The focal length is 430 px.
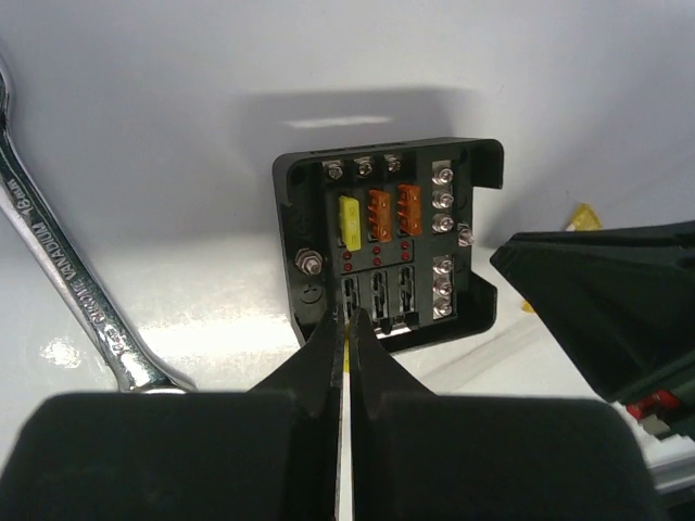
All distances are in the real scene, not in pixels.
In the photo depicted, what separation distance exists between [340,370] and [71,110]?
133 millimetres

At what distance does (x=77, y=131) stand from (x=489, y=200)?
178 millimetres

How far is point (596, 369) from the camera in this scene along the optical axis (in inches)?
7.18

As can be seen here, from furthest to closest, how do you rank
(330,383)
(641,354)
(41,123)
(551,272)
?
(551,272) > (641,354) > (41,123) > (330,383)

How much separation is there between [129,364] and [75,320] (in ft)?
0.089

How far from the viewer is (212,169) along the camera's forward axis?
16.6 cm

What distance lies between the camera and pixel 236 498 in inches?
1.15

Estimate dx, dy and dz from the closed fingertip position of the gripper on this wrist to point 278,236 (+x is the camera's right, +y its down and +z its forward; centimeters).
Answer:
(-2.4, -2.9, 3.3)

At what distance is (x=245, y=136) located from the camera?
0.166 meters

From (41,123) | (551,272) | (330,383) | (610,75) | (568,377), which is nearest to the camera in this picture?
(330,383)

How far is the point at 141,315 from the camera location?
0.573 feet

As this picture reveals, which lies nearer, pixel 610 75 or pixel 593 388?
pixel 593 388

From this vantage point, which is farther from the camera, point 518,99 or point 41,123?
point 518,99

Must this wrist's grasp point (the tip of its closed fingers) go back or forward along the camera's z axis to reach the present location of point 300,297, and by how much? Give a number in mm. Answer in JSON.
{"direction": "forward", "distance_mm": 27}

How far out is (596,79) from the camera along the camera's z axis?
21.0cm

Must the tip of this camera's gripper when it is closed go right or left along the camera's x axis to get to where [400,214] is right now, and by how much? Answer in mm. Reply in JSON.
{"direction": "right", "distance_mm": 27}

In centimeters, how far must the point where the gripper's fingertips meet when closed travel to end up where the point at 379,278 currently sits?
3.5

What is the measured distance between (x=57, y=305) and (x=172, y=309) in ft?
0.136

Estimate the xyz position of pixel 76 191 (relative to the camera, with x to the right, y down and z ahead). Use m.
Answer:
(-0.099, -0.026, 0.154)

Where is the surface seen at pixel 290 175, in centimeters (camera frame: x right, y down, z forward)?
(-2.0, -3.0, 14.4)

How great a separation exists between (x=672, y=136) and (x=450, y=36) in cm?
15.4

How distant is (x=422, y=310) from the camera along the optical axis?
0.189 m

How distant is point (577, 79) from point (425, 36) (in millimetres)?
86

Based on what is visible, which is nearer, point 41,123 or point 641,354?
point 41,123

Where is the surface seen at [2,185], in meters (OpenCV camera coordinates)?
(-0.118, -0.026, 0.143)

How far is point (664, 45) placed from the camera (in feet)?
0.711

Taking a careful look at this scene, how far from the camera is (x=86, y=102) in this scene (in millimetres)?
146
